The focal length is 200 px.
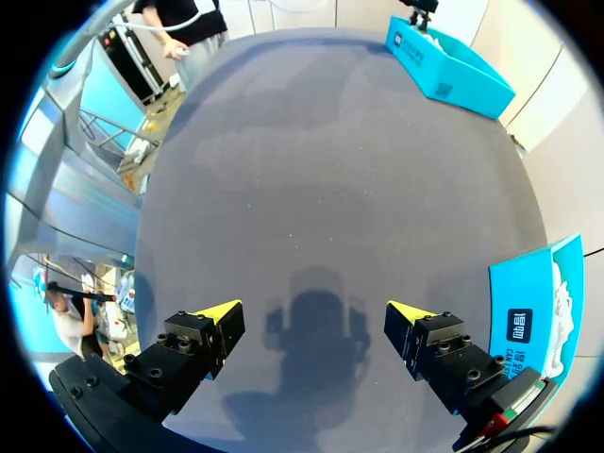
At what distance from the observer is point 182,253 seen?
262mm

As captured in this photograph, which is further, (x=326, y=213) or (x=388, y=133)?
(x=388, y=133)

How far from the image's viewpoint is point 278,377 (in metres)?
0.216

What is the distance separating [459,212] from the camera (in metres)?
0.271

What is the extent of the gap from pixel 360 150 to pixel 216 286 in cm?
30.5

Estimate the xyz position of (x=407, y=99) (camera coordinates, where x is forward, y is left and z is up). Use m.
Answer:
(0.345, -0.211, 0.304)

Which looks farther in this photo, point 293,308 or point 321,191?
point 321,191

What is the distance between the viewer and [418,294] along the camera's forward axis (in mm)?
241

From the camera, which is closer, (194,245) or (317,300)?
(317,300)

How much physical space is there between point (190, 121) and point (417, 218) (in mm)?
509

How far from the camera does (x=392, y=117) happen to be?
326 mm

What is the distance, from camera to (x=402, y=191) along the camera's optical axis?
0.282 metres

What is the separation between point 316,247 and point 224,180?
0.186 m

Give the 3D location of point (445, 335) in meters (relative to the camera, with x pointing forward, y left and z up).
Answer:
(0.064, -0.057, -0.045)

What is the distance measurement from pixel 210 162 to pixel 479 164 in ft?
1.773

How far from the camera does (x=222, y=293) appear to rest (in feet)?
0.811

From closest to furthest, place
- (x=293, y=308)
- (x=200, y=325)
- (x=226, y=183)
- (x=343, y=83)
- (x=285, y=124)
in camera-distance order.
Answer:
(x=200, y=325)
(x=293, y=308)
(x=226, y=183)
(x=285, y=124)
(x=343, y=83)

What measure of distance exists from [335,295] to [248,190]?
198 millimetres

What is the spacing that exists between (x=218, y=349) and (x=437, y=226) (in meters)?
0.310

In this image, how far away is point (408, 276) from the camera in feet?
0.815

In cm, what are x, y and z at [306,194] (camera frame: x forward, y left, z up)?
(28.2, 1.3, 5.4)

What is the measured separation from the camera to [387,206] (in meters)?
0.276

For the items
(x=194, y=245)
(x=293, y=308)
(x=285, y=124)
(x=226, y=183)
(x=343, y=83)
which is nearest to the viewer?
(x=293, y=308)
